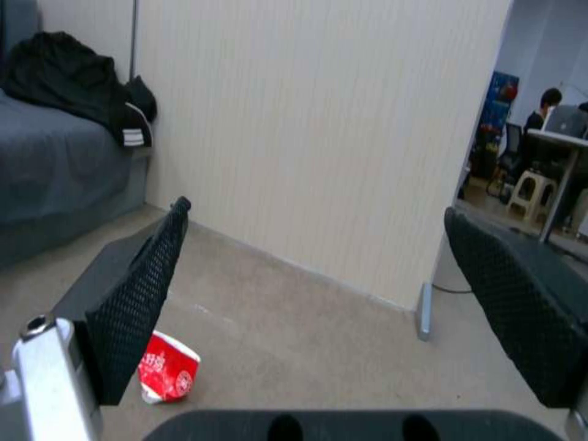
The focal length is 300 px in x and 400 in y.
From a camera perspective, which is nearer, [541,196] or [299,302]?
[299,302]

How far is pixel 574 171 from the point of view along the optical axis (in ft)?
8.20

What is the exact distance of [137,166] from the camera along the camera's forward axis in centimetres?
116.8

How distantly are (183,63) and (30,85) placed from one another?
485 millimetres

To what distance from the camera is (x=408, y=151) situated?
1.03 meters

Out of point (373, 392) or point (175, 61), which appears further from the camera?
point (175, 61)

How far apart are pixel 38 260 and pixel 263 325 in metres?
0.65

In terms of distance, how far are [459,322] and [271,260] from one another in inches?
29.33

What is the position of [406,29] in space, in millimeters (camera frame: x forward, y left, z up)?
(962, -356, 464)

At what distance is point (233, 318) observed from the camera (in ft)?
2.79

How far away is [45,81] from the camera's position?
1001 mm

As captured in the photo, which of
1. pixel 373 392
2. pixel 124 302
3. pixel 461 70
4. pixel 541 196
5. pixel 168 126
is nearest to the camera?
pixel 124 302

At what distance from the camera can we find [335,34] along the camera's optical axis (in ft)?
3.30

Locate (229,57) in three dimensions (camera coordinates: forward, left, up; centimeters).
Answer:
(109.2, 24.0, 44.8)

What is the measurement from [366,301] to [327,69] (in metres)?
0.64

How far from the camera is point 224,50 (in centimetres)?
109.0

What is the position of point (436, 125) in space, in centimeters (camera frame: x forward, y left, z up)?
(99.7, -46.7, 24.1)

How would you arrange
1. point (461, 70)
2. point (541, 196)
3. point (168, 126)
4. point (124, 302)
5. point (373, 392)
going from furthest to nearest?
point (541, 196) > point (168, 126) > point (461, 70) > point (373, 392) > point (124, 302)

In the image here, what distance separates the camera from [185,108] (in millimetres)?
1163

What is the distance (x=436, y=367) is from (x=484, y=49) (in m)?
0.75

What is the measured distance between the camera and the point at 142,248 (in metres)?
0.08

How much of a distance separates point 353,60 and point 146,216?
905 mm
